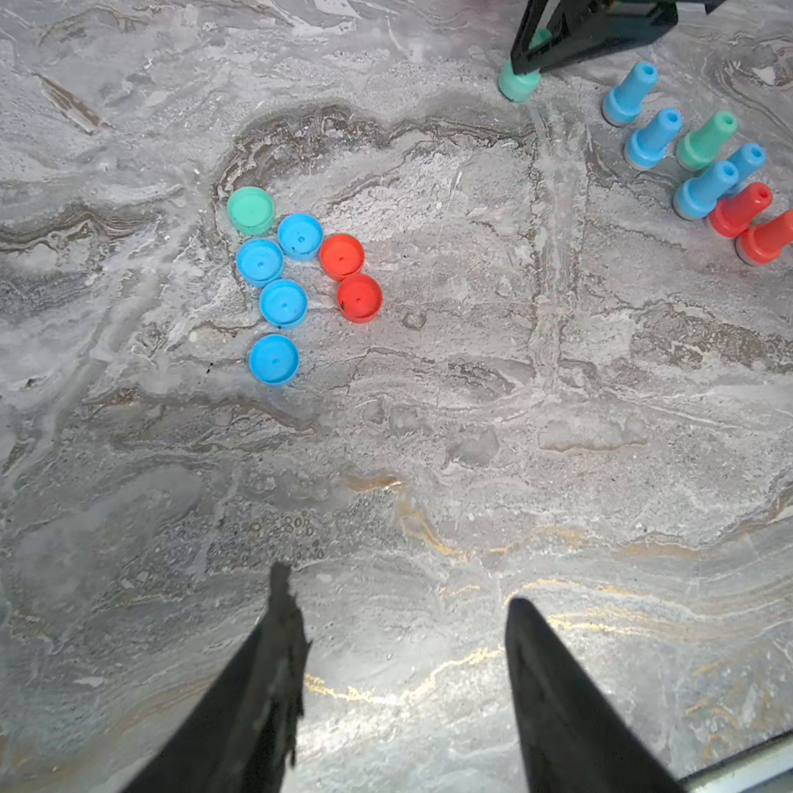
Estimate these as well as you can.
Q1. Tell me the width of the blue cap at (275,353) in the real world. (Unit: centimetres) Digits only.
A1. 2.7

